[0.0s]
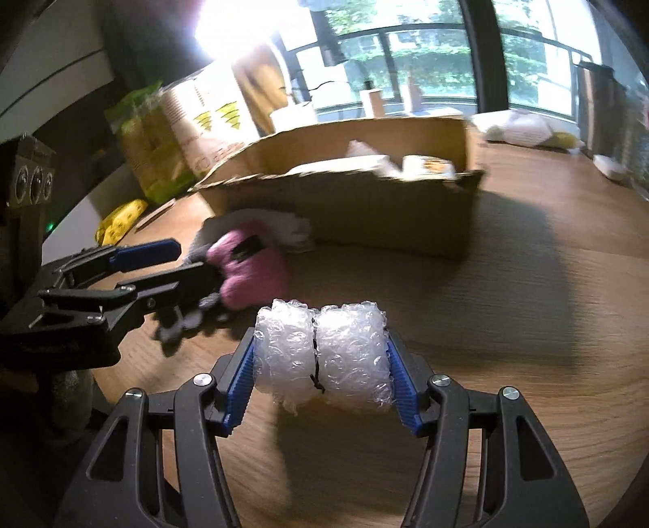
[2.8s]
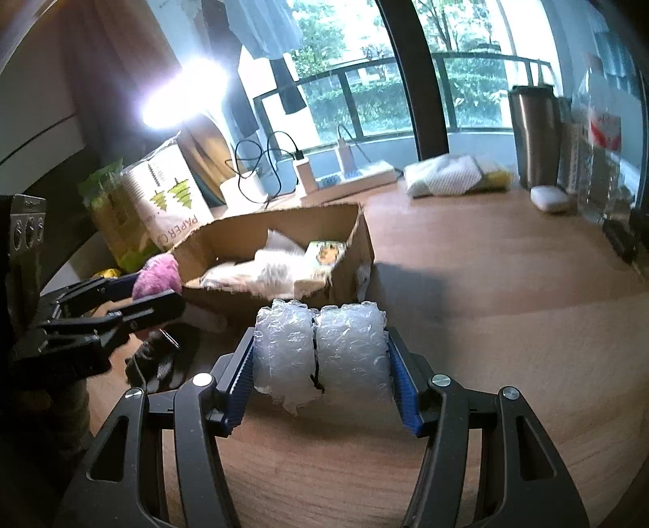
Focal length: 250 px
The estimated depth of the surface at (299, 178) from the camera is 42 centimetres.
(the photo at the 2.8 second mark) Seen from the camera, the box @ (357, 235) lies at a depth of 21 centimetres.
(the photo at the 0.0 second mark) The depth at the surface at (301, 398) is 10 centimetres.
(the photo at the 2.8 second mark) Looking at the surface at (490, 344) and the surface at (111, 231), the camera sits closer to the surface at (490, 344).
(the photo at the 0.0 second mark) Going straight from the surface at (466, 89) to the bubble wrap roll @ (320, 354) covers 226 centimetres.
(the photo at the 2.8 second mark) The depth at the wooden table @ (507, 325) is 16 centimetres.
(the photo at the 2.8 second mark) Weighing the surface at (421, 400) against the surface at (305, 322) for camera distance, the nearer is the surface at (421, 400).
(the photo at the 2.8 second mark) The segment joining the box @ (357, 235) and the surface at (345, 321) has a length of 12 centimetres.
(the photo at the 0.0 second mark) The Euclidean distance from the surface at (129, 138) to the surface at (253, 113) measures 29 centimetres.
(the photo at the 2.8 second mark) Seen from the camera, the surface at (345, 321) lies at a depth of 10 centimetres.
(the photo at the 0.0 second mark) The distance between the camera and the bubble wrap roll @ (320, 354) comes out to 10 centimetres.
